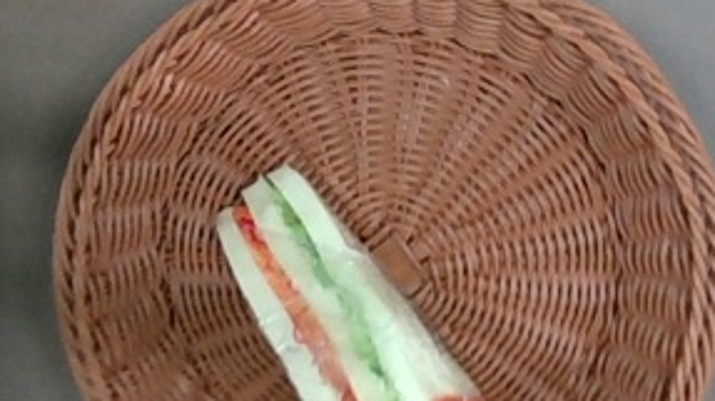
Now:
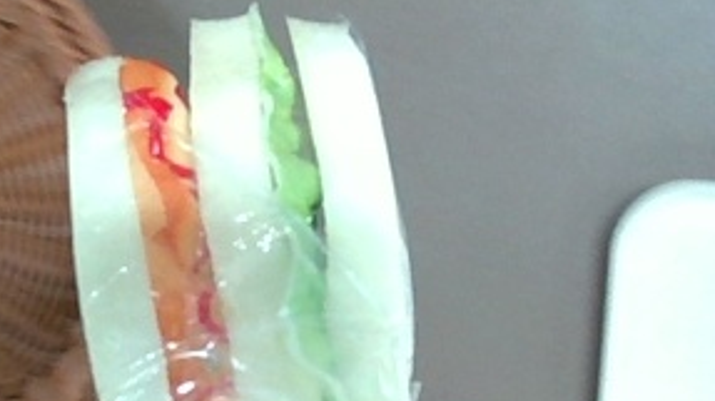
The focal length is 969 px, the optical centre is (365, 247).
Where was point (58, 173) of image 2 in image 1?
[587, 247]
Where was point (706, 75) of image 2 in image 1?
out of view
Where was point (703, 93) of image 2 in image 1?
out of view
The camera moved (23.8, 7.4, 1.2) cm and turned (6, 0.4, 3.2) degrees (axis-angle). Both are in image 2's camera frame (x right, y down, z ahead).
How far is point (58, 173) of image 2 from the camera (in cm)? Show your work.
In image 1: (587, 247)
Lens distortion: small
Corrected for the turn = (587, 247) rotated by (-6, -0.4, -3.2) degrees = (583, 336)
Parallax in x = 583 - 58 = 525 px
Pixels from centre = 583 - 365 = 218 px
Depth = (focal length * move right - pixels from centre * move ahead) / parallax = (969 * 23.8 - 218 * 1.2) / 525 = (23062.2 - 261.6) / 525 = 22800.6 / 525 = 43.4 cm
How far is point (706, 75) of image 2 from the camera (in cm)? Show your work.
In image 1: out of view, so can't triangulate
Depth ≈ 42.8 cm
